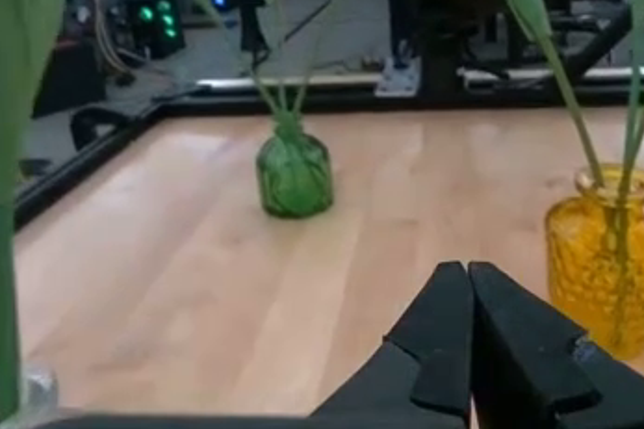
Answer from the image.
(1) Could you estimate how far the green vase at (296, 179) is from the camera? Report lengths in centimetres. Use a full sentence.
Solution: The distance from the camera to the green vase at (296, 179) is 51.1 centimetres.
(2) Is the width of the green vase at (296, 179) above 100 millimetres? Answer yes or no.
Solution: no
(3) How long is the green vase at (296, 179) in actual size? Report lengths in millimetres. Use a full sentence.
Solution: Physically, the green vase at (296, 179) is about 88 millimetres in length.
